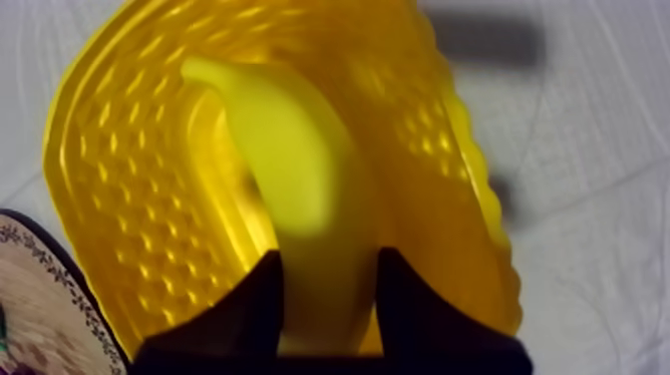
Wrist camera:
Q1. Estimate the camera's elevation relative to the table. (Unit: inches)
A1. 9.3 in.

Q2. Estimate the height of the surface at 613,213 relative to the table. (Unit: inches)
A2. 0.0 in.

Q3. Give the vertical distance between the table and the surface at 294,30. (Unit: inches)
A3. 1.4 in.

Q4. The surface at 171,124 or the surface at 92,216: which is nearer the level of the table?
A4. The surface at 171,124.

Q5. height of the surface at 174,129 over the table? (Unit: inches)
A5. 0.7 in.

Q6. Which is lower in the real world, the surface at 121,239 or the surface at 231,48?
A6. The surface at 231,48.

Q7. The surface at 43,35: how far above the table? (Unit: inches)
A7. 0.0 in.

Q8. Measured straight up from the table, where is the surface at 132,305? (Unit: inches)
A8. 3.5 in.

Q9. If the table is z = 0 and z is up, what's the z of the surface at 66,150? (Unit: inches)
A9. 3.7 in.

